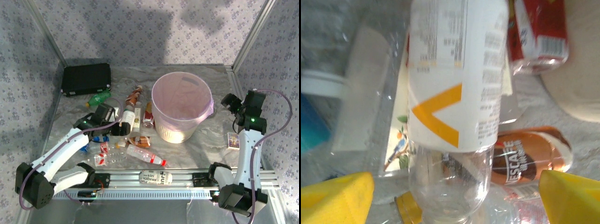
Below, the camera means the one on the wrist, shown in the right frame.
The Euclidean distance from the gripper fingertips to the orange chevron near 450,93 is 4.7 cm.
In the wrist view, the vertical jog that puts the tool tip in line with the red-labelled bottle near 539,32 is 6.5 cm up.
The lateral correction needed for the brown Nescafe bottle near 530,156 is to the right.
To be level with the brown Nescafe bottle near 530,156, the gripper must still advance 7.8 cm.
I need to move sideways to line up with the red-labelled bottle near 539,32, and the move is 8.1 cm right.
